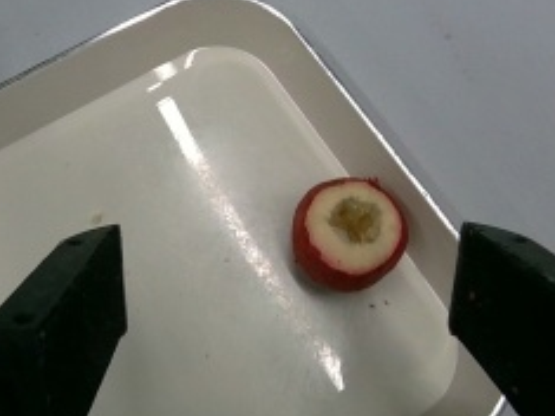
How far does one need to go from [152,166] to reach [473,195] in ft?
0.329

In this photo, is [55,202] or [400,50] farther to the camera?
[400,50]

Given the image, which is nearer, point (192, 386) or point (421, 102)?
point (192, 386)

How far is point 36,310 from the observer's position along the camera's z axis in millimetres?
65

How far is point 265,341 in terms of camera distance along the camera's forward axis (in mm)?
142

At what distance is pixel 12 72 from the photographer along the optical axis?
0.567ft

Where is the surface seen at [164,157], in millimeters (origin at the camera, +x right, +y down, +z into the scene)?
(-36, -16, 161)

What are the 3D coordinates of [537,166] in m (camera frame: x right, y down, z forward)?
(0.082, -0.013, 0.167)

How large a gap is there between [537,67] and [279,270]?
0.114 meters

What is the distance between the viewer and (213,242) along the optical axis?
152mm

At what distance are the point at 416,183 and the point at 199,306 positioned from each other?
0.069 m

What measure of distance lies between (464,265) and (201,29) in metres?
0.119

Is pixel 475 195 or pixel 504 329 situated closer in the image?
pixel 504 329

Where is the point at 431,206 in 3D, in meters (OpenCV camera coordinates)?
(0.041, 0.000, 0.140)

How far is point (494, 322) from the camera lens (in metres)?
0.087

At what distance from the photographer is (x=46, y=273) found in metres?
0.076

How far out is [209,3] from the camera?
0.164m

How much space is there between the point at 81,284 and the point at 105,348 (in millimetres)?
15

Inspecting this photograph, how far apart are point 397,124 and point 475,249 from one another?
8.6 cm

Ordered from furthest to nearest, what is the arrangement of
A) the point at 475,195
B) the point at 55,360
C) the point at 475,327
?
the point at 475,195 > the point at 475,327 > the point at 55,360

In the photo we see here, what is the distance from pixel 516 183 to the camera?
0.165 metres

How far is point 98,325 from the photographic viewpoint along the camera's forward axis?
0.083 metres

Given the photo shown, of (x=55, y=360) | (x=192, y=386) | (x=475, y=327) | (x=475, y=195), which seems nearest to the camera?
(x=55, y=360)
